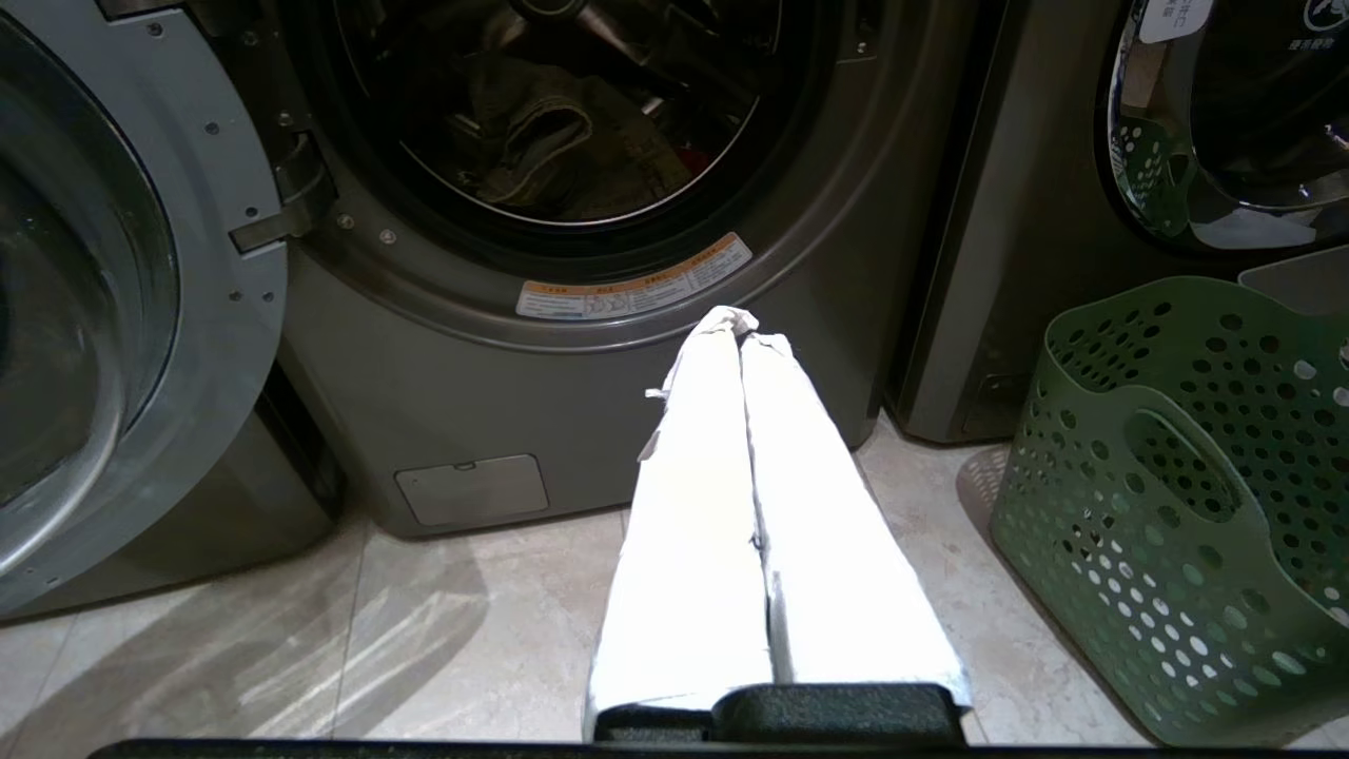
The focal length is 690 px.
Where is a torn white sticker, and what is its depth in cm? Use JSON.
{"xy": [620, 298], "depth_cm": 71.3}
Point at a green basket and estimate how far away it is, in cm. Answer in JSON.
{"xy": [1173, 509], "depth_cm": 55.4}
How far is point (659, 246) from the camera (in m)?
0.695
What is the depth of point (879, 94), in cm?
62.2
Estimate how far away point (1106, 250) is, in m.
0.744
